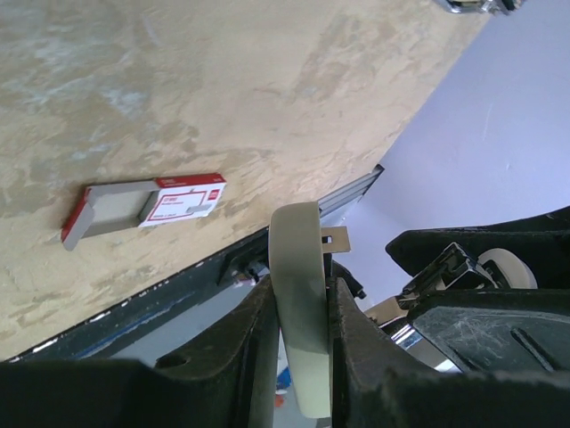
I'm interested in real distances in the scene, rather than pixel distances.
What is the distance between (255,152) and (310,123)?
2.76 inches

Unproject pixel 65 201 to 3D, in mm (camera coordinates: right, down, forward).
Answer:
(-123, -7, 229)

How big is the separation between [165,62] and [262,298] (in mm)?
145

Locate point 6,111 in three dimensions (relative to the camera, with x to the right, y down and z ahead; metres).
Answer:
(-0.112, -0.042, 0.167)

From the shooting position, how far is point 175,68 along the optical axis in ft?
0.685

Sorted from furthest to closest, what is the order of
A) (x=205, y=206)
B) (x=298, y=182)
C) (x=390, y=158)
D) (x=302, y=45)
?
(x=390, y=158), (x=298, y=182), (x=205, y=206), (x=302, y=45)

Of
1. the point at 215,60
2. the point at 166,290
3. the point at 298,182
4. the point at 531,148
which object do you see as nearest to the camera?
the point at 215,60

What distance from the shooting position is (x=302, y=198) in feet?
1.783

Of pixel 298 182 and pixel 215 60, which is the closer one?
pixel 215 60

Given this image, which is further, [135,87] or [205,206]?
[205,206]

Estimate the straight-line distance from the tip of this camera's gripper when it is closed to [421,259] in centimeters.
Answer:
4.8

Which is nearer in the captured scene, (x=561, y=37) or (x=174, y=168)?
(x=174, y=168)

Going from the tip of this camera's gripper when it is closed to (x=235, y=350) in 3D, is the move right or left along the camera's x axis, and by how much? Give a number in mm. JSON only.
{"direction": "left", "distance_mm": 17}

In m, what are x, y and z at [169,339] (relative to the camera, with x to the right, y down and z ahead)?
(-0.166, 0.182, 0.573)

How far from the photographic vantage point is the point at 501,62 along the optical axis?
21.62 inches

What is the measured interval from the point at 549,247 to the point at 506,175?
0.520m

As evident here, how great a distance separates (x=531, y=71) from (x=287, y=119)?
1.404ft

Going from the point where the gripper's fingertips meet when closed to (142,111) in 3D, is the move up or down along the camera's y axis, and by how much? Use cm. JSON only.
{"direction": "up", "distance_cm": 8.1}

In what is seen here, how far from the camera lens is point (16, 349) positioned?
1.040ft

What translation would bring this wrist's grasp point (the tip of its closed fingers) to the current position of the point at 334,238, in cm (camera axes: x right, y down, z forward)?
(0.9, -1.7, -1.9)

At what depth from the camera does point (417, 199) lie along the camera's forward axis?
716mm

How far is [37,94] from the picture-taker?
17.0cm

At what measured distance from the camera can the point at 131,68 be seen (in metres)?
0.190

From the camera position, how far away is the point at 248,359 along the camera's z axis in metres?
0.070

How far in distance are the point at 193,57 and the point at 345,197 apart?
530 mm

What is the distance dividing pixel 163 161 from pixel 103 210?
1.87 inches

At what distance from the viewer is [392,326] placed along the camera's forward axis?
0.497 feet
